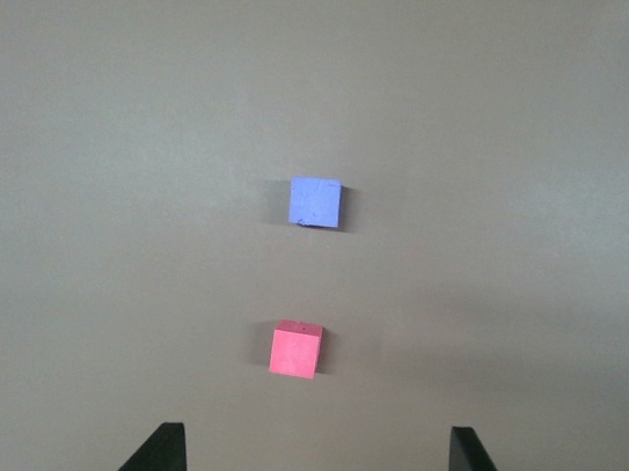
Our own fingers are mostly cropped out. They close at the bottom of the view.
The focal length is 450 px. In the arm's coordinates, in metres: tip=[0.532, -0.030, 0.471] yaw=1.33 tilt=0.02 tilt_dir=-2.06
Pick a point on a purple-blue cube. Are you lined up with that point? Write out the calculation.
Purple-blue cube: pixel (315, 196)
Where the gripper would land: (345, 298)
Offset right in the picture ≈ -0.033 m
Offset up in the picture ≈ 0.137 m
Picture right, in the arm's axes = (cos(yaw), sin(yaw)) = (cos(1.33), sin(1.33)) = (0.238, 0.971)
Picture up, in the arm's axes = (-sin(yaw), cos(yaw)) = (-0.971, 0.238)
Move = offset right * picture right + offset up * picture up = -0.033 * (0.238, 0.971) + 0.137 * (-0.971, 0.238) = (-0.141, 0.001) m
Target = tip + move = (0.532, -0.030) + (-0.141, 0.001) = (0.391, -0.029) m
Length of the move = sqrt((-0.141)^2 + 0.001^2) = 0.141 m
Lined up (within 0.02 m)? 0.141 >= 0.02, so no
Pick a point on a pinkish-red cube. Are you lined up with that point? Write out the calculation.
Pinkish-red cube: pixel (294, 352)
Where the gripper would land: (345, 298)
Offset right in the picture ≈ -0.066 m
Offset up in the picture ≈ -0.064 m
Picture right, in the arm's axes = (cos(yaw), sin(yaw)) = (cos(1.33), sin(1.33)) = (0.238, 0.971)
Picture up, in the arm's axes = (-sin(yaw), cos(yaw)) = (-0.971, 0.238)
Move = offset right * picture right + offset up * picture up = -0.066 * (0.238, 0.971) + (-0.064) * (-0.971, 0.238) = (0.046, -0.079) m
Target = tip + move = (0.532, -0.030) + (0.046, -0.079) = (0.578, -0.109) m
Length of the move = sqrt(0.046^2 + (-0.079)^2) = 0.091 m
Lined up (within 0.02 m)? 0.091 >= 0.02, so no
